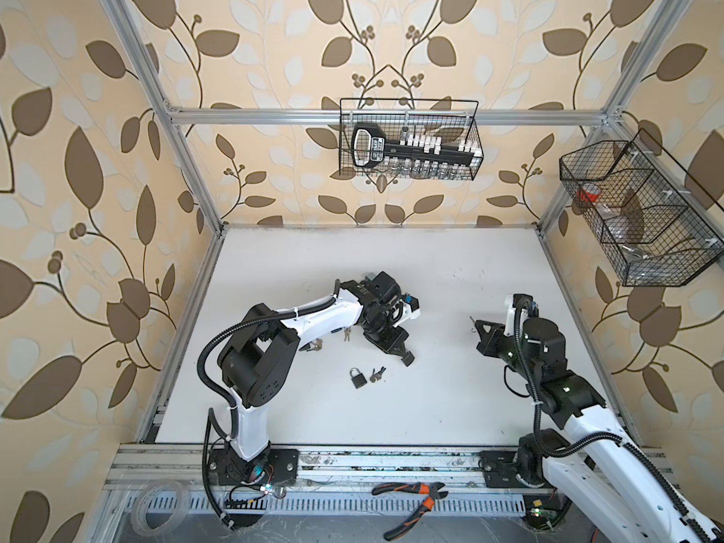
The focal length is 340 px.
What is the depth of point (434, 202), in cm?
118.7
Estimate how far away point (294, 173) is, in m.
1.096
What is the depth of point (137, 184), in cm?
84.9
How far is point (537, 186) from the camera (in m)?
1.127
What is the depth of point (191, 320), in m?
1.027
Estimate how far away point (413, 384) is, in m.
0.879
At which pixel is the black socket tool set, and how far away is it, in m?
(370, 145), 0.858 m
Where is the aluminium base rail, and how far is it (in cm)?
(439, 471), 75.9 cm
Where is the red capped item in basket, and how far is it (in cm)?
(589, 193), 89.7 cm
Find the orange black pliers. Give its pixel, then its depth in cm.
(432, 491), 71.6 cm
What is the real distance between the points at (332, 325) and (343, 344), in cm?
36.8
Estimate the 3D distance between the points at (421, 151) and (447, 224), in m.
0.476
